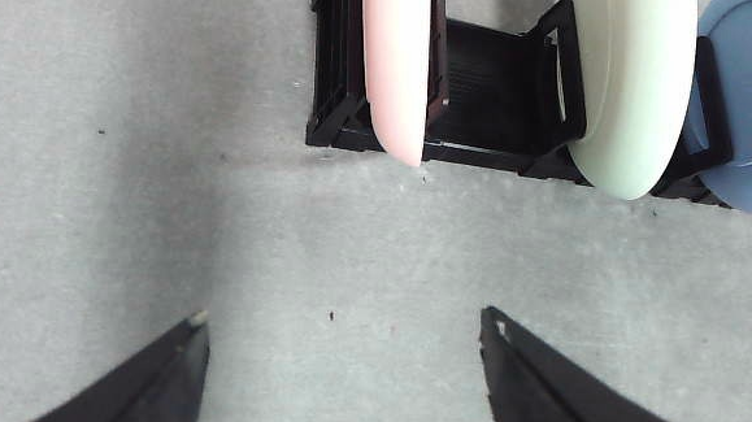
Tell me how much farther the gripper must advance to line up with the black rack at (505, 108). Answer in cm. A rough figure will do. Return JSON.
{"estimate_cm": 35}
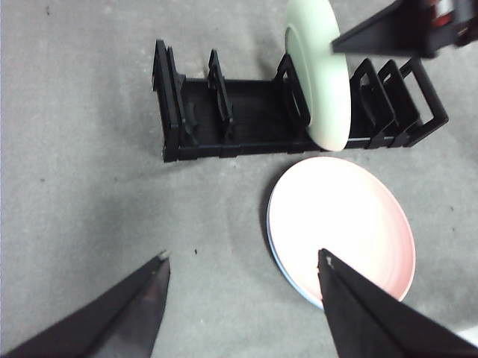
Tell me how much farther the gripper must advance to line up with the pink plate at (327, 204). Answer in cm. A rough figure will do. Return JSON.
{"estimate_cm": 31}
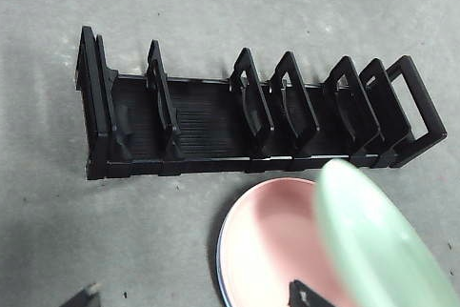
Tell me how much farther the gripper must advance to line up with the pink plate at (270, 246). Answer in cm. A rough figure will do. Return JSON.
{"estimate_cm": 29}
